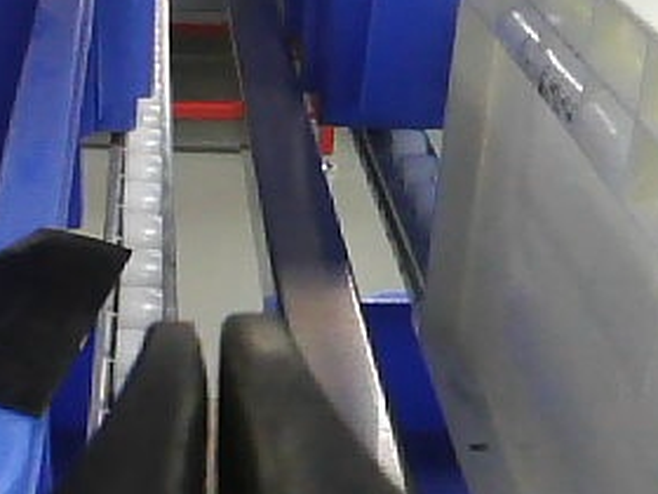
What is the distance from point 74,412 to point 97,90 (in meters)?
0.239

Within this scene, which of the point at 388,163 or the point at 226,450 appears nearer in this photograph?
the point at 226,450

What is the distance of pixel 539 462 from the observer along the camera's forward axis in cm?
41.8

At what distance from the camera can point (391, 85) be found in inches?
28.14

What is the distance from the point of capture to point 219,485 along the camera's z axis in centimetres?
11.0

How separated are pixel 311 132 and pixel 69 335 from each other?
1.477 feet

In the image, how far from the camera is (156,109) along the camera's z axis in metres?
0.705

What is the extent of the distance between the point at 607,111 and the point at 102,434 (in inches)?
9.96

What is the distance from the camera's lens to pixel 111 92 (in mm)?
668

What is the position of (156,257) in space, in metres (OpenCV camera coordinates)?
(-0.089, 0.006, 0.601)

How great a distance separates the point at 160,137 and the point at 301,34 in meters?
0.130

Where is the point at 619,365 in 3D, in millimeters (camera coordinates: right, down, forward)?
(79, 32, 341)

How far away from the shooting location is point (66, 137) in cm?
32.2

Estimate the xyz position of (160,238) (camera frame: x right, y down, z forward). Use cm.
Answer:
(-9.0, -0.4, 61.9)

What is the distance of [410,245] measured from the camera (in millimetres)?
661

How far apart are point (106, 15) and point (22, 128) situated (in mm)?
352

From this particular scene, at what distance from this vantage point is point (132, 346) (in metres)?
0.531

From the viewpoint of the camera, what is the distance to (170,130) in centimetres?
69.7

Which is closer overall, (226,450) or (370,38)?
(226,450)

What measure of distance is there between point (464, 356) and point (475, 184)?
3.06 inches
